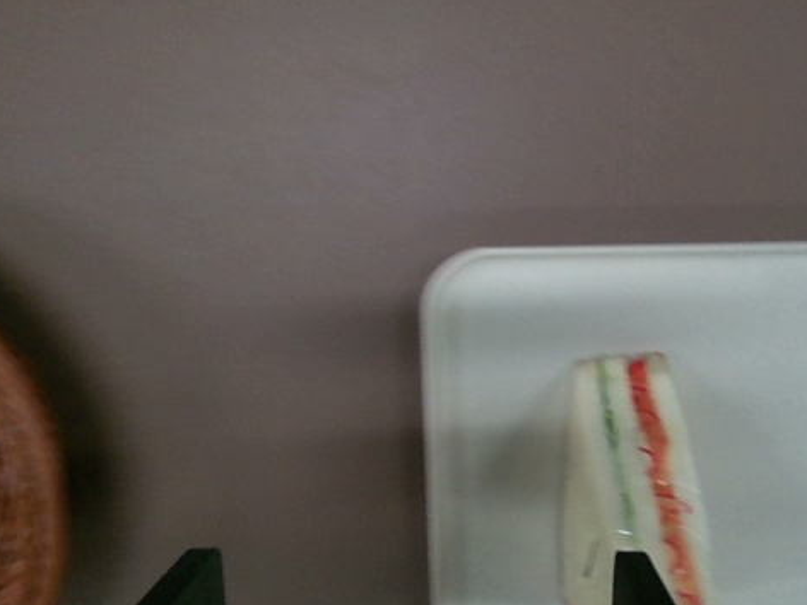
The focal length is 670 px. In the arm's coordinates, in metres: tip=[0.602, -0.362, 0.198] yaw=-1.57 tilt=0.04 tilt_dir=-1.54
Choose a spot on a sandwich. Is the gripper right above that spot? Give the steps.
Sandwich: at (636, 484)
Where the gripper would land: (433, 385)
Gap right in the image ≈ 0.096 m
Gap up in the image ≈ -0.037 m
Image right, in the arm's axes = (cos(yaw), sin(yaw)) = (cos(-1.57), sin(-1.57)) = (0.001, -1.000)
Image up, in the arm's axes = (-sin(yaw), cos(yaw)) = (1.000, 0.001)
Move = gap right * image right + gap up * image up = 0.096 * (0.001, -1.000) + (-0.037) * (1.000, 0.001) = (-0.037, -0.096) m
Goal = tip + move = (0.602, -0.362) + (-0.037, -0.096) = (0.565, -0.458) m
Length of the move = sqrt((-0.037)^2 + (-0.096)^2) = 0.103 m
Lined up (within 0.02 m)? 0.103 >= 0.02, so no
